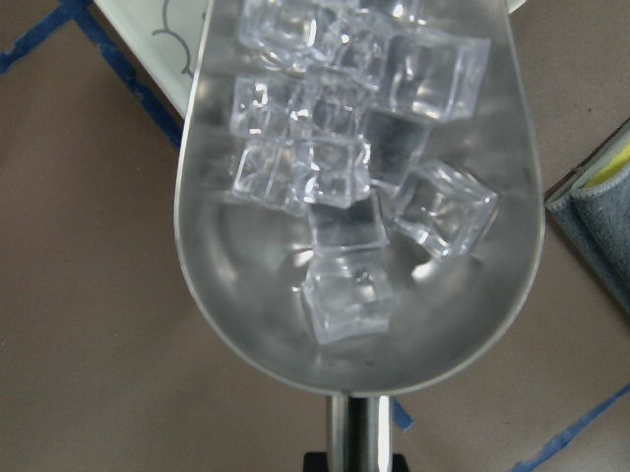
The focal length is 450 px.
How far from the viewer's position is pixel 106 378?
279 mm

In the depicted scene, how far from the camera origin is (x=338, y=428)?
0.362ft

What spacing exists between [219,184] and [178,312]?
0.529ft

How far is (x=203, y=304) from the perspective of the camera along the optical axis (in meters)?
0.127

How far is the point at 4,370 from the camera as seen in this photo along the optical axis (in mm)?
276

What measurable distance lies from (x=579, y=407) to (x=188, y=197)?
0.291 meters

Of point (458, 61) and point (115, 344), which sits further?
point (115, 344)

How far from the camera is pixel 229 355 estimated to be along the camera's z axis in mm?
282

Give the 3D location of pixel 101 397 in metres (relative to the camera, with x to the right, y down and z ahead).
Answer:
(-0.132, 0.101, 0.281)

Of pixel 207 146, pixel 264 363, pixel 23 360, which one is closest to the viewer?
pixel 264 363

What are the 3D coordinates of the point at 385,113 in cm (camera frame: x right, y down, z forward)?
(2.2, -3.9, 14.5)

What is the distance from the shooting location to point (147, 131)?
0.264 metres

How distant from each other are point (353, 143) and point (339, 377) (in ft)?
0.231

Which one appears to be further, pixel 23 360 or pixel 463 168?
pixel 23 360

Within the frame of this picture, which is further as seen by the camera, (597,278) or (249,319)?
(597,278)

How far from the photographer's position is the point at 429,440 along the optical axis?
0.962ft

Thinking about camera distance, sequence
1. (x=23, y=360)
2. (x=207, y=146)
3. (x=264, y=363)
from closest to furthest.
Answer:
1. (x=264, y=363)
2. (x=207, y=146)
3. (x=23, y=360)

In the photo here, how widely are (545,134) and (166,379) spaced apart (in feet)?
0.905

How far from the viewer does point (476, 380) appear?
0.290m

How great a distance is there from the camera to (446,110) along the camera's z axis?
147mm

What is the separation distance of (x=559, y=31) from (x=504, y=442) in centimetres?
25.9

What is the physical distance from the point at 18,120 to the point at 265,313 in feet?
0.728

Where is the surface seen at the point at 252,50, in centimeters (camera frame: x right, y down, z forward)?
(-2.0, -5.8, 14.3)
